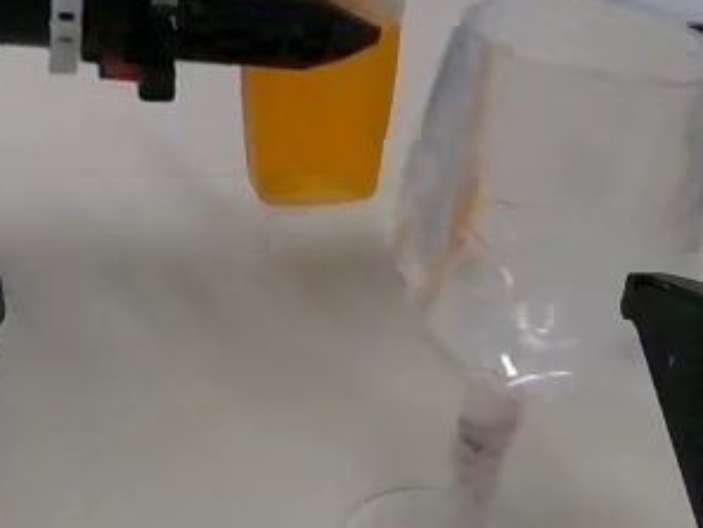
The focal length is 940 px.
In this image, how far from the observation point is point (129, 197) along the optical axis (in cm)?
45.8

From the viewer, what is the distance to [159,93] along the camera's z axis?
0.36 m

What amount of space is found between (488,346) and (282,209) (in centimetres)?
24.4

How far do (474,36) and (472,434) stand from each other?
115 mm

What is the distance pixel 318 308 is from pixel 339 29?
0.391ft

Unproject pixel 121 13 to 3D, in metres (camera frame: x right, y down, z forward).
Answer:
(-0.083, -0.091, 0.326)

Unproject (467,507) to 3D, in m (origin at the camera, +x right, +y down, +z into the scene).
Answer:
(0.034, 0.074, 0.297)

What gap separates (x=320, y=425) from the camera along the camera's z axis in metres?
0.35

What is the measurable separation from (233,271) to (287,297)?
2.9 cm

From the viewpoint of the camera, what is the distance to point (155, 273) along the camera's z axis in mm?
409

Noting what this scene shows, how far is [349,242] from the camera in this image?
0.45 m

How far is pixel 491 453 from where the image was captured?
28.0cm

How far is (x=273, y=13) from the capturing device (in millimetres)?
342

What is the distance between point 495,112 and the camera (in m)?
0.22

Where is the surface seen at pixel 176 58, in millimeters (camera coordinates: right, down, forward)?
(-66, -77, 342)

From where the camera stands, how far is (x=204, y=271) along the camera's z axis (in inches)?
16.30
